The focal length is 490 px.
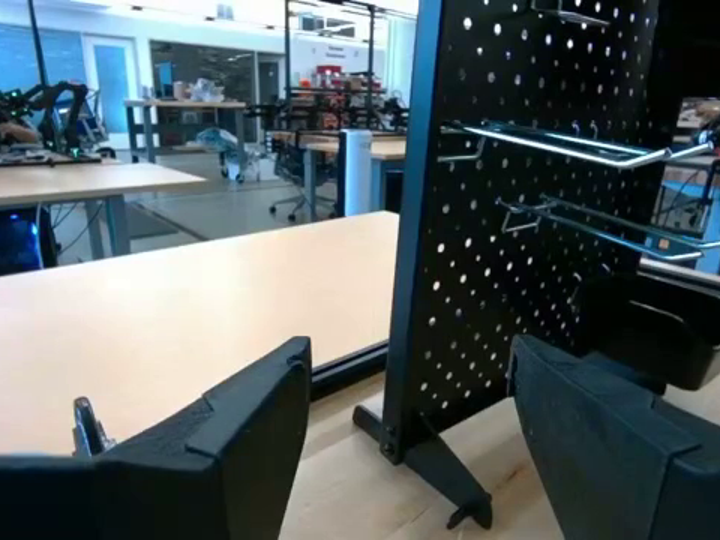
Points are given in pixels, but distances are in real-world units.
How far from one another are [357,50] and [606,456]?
5.259m

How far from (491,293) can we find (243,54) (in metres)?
5.194

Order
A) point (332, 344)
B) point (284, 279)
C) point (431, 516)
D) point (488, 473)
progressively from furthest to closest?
point (284, 279), point (332, 344), point (488, 473), point (431, 516)

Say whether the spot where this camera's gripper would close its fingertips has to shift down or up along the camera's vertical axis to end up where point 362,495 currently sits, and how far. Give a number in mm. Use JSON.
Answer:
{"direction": "down", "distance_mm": 130}

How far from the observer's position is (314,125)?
12.374ft

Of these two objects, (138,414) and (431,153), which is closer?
(431,153)

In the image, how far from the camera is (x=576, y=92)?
1.100ft

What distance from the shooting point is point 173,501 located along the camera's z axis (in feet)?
0.152

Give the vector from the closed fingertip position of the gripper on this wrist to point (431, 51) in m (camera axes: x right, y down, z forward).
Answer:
(0.024, -0.133, 0.141)

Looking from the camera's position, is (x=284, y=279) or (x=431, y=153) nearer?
(x=431, y=153)

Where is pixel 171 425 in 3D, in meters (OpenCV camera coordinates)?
(-0.025, 0.021, 0.065)

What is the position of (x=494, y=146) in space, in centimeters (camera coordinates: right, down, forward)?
(8.4, -7.7, 30.1)

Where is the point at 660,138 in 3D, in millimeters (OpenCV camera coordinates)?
(275, -120, 434)

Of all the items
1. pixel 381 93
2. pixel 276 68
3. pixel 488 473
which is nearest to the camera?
pixel 488 473

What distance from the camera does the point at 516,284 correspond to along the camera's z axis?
1.210 ft

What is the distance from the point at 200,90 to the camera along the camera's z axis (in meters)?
4.800

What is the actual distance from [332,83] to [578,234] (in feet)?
15.294

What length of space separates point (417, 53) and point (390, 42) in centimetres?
493.1

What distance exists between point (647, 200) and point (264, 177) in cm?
473.3

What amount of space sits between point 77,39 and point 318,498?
17.021 feet

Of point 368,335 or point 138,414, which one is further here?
point 368,335

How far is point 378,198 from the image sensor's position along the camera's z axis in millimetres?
2612

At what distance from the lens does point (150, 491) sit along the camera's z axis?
0.043 m

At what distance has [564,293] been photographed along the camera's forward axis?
419 millimetres

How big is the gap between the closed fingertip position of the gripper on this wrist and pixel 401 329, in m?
0.199

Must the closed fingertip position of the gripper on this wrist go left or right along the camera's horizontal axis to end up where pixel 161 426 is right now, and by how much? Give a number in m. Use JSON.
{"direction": "left", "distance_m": 0.039}

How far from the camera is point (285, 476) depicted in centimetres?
8.5
